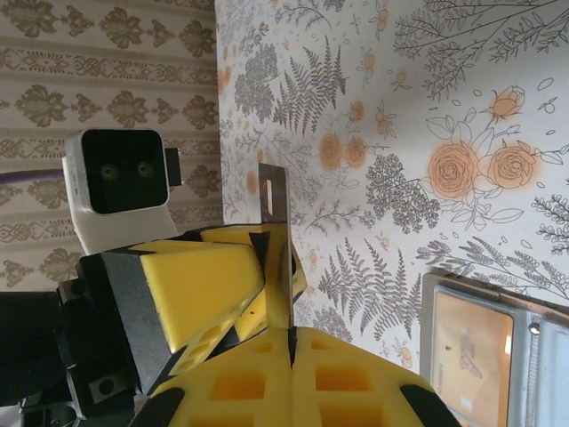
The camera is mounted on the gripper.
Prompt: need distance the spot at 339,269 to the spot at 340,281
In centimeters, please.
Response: Approx. 1.3 cm

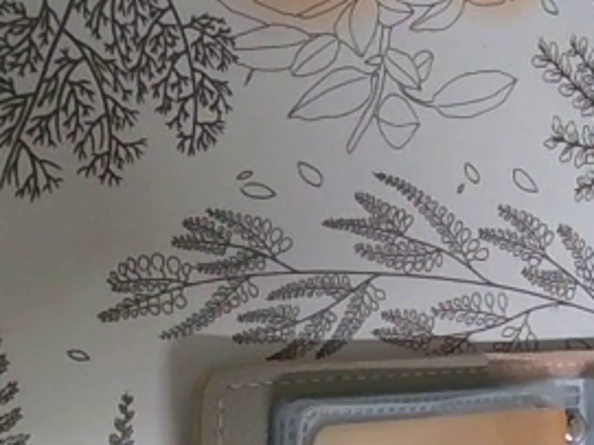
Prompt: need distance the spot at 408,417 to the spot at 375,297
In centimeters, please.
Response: Approx. 2.3 cm

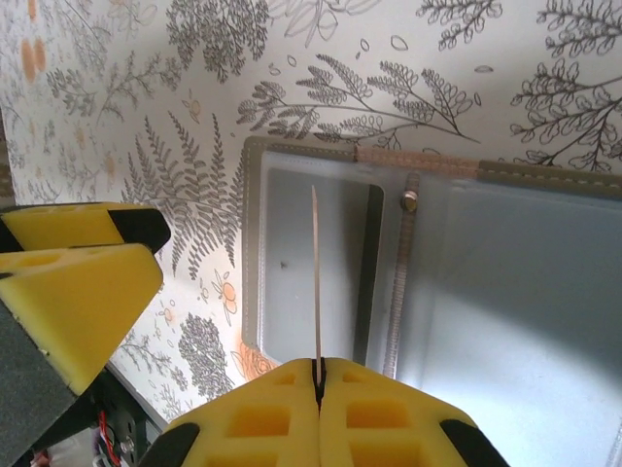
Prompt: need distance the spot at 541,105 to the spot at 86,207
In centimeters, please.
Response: Approx. 17.4 cm

